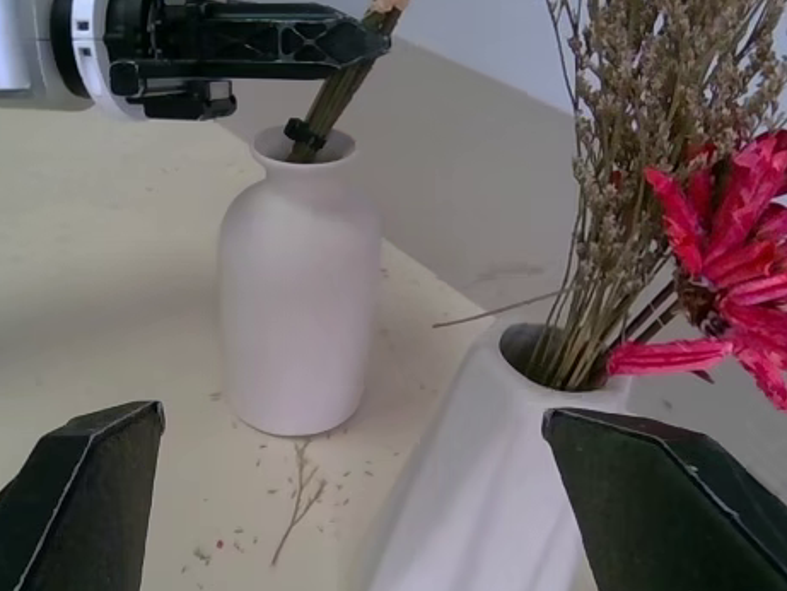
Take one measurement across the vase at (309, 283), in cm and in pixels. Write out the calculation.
Real size ≈ 7.2 cm
Edge pixels: (220, 278), (375, 287)
Size in pixels = √((375 − 220)² + (287 − 278)²) = 155 px
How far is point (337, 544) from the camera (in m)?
0.31
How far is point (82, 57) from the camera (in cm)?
26.0
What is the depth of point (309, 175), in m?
0.27
